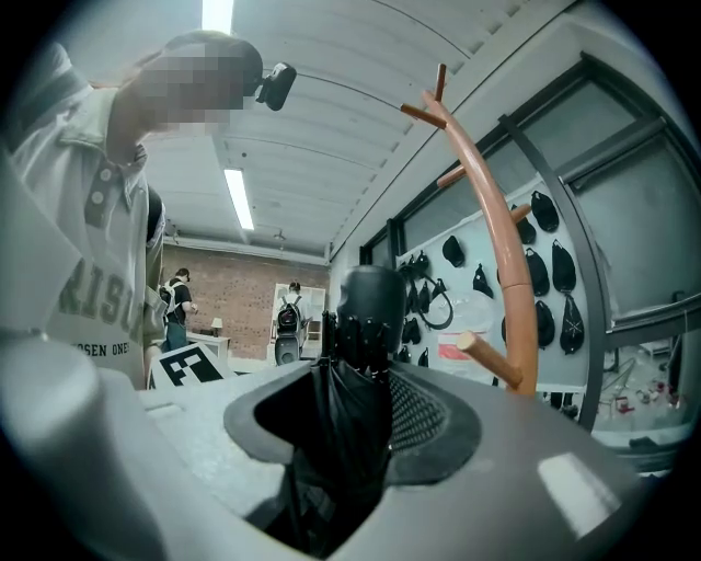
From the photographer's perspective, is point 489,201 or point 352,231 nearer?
point 489,201

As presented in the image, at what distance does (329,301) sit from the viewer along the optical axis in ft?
11.421

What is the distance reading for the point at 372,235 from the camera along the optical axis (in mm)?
2580

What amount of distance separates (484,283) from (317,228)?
263.0 centimetres

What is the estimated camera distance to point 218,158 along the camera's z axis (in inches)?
47.30

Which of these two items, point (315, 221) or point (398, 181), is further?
point (315, 221)

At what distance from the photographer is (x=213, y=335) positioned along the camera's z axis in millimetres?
2585

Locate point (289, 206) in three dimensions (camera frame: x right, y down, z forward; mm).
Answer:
(-915, -1103, 2270)

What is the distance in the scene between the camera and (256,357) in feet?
9.200

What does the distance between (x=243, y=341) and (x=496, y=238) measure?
3.701m

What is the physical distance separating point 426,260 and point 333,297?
2.106 m

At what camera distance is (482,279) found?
95.5cm

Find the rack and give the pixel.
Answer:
[507,252]

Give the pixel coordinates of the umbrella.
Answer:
(347,438)

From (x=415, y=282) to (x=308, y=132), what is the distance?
1.822 metres

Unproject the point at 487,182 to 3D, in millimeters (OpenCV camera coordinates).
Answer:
(164, -117, 146)

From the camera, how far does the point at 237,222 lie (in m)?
2.460

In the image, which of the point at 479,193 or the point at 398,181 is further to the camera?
the point at 398,181

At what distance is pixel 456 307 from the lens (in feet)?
1.844

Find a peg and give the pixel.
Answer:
(487,361)
